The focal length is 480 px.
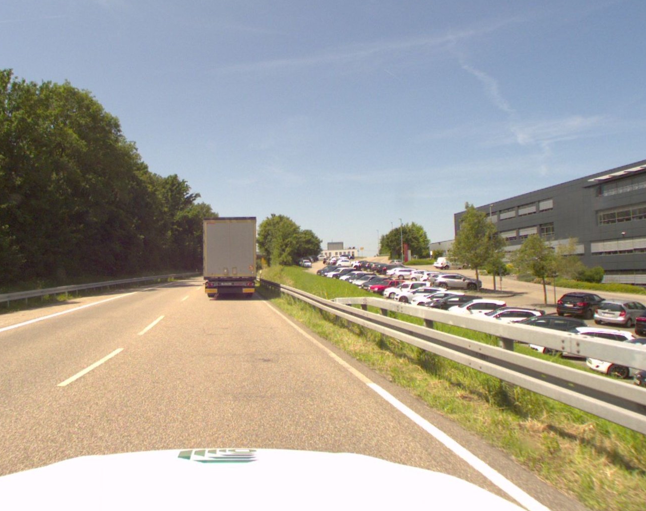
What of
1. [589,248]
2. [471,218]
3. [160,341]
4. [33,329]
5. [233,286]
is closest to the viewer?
[160,341]

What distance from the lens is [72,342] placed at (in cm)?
934

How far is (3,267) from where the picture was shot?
24.0 m

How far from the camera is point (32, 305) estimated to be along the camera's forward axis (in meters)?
20.3

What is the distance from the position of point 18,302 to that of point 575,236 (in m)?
65.4

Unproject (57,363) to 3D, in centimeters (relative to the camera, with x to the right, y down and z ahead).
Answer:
(-433, 174, 708)

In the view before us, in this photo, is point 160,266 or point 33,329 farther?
point 160,266

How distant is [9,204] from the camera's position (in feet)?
84.6

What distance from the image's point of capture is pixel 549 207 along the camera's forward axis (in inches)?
3093

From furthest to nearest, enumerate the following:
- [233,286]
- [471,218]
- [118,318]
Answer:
1. [471,218]
2. [233,286]
3. [118,318]

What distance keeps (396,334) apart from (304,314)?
7.48m

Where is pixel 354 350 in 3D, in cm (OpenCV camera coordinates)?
(45, 168, 900)

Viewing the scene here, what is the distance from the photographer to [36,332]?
35.4 feet

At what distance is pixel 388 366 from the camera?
25.5ft

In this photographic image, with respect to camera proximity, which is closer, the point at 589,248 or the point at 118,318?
the point at 118,318

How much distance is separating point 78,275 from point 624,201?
57.5 meters

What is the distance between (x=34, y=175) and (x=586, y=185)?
66.9 m

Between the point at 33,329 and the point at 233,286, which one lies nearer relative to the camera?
the point at 33,329

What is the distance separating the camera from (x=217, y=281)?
2435cm

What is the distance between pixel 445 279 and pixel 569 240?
28642 mm

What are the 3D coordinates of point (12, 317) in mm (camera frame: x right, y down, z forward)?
(-10981, 2168, 15056)

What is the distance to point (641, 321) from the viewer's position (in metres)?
31.7

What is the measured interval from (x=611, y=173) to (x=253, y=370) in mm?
67973
